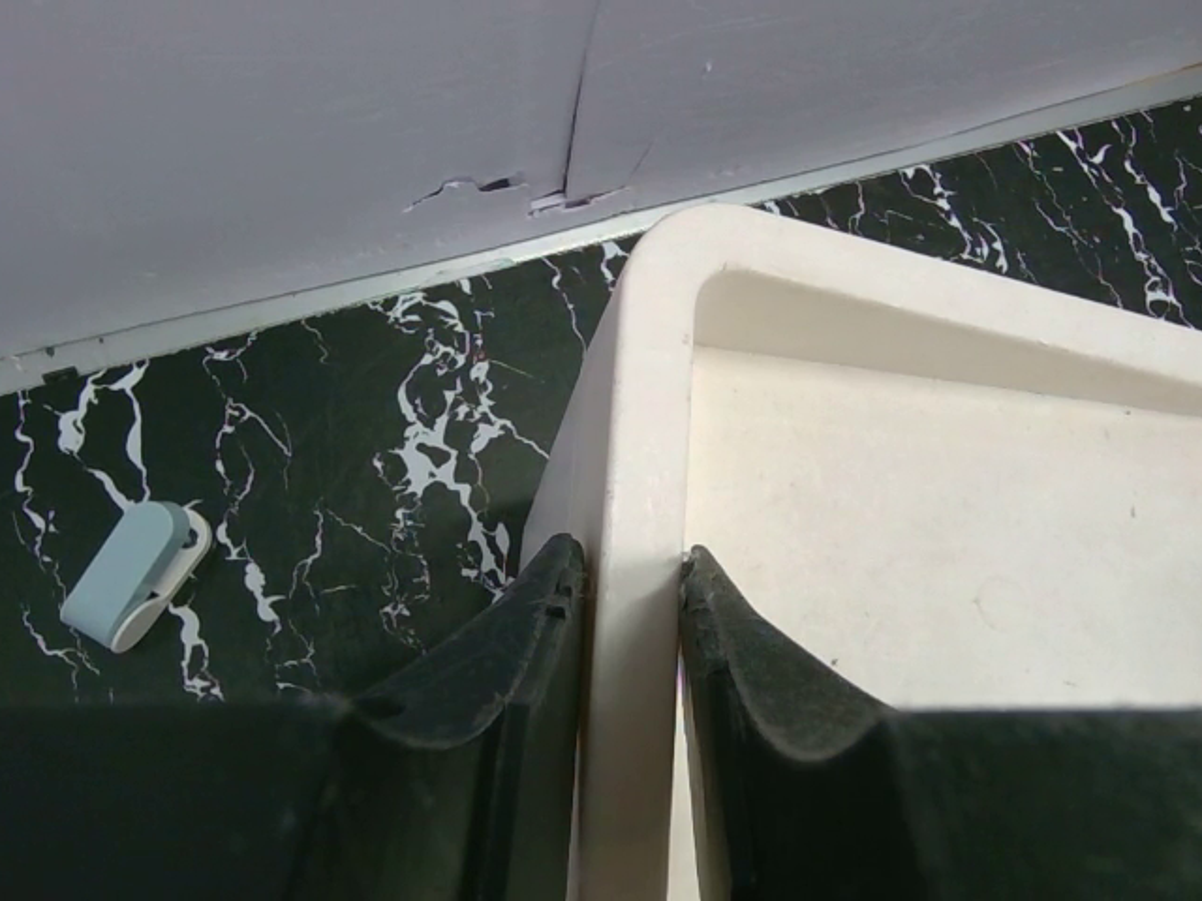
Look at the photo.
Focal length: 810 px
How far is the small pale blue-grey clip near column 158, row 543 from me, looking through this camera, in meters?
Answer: 0.340
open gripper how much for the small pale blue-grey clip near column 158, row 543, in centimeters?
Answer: 3.6
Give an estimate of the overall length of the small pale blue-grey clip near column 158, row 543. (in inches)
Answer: 2.5
